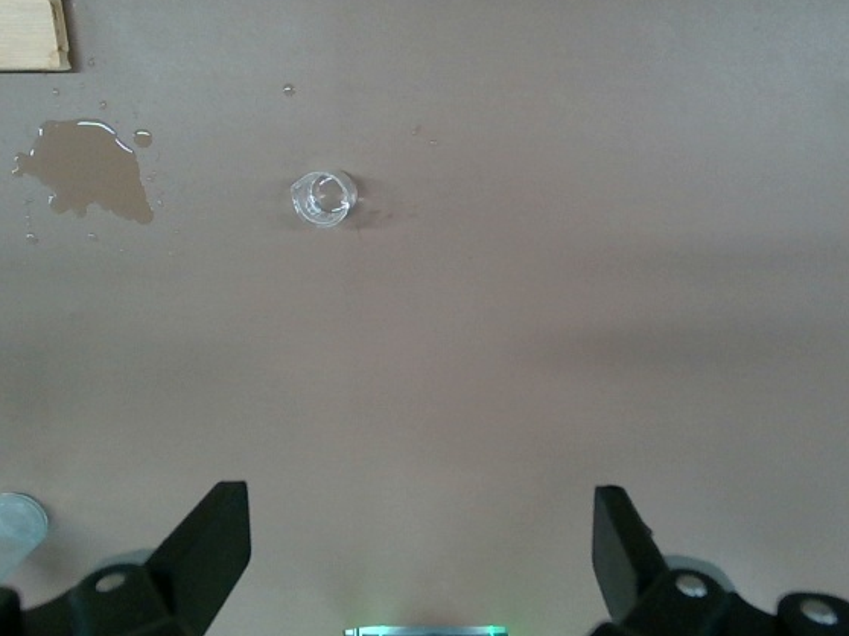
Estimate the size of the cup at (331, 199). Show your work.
Actual span ≈ 6.2 cm
Opposite edges: (292, 199), (356, 199)
Apparent span = 356 − 292 = 64 px
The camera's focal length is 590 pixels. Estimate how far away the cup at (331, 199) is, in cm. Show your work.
Depth = focal length × actual span / apparent span = 590 × 6.2 / 64 = 57.2 cm
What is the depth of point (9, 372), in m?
0.611
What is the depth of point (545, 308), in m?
0.608
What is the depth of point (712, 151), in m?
0.571
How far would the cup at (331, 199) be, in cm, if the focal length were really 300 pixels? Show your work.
Depth = focal length × actual span / apparent span = 300 × 6.2 / 64 = 29.1 cm
